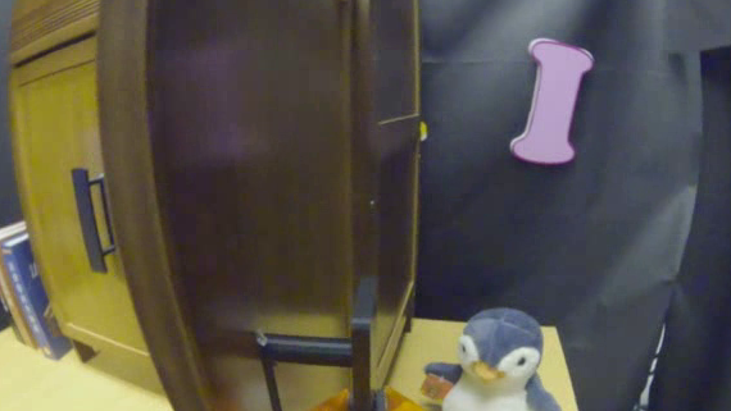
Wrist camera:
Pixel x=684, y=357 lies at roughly 61.0 cm from the camera.
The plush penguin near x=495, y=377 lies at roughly 39.3 cm from the camera.
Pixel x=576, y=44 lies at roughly 73.5 cm from the camera.
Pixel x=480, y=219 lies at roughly 86.4 cm from the camera.
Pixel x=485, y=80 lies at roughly 79.3 cm from the camera.
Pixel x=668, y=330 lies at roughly 71.7 cm from the camera.
